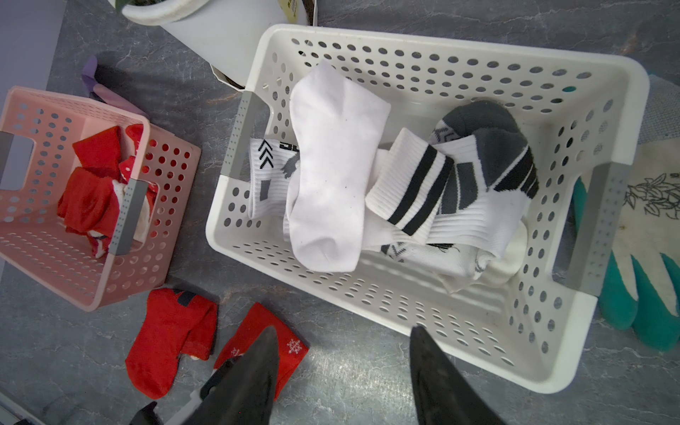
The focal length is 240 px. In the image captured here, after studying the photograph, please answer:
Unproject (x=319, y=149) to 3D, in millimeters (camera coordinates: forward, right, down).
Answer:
(216, -20, -48)

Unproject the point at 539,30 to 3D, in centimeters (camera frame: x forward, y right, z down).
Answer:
(24.0, 20.1, -16.6)

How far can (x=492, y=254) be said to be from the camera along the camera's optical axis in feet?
0.58

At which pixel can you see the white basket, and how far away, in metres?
(441, 47), 0.184 metres

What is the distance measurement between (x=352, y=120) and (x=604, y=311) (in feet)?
0.87

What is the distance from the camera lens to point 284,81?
25.8 centimetres

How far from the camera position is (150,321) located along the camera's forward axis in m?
0.31

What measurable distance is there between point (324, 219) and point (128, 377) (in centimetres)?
38.2

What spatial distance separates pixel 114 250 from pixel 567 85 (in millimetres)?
438

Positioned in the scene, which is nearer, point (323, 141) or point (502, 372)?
point (502, 372)

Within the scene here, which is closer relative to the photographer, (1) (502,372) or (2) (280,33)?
(1) (502,372)

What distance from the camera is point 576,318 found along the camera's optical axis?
0.15 m

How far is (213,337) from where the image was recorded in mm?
304

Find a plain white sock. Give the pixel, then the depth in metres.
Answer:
(331, 165), 0.213 metres

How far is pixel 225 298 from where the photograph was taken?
0.31 metres

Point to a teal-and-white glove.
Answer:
(655, 221)

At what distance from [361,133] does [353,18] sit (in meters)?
0.18

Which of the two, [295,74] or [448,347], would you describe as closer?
[448,347]

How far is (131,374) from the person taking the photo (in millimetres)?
312

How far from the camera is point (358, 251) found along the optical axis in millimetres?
187
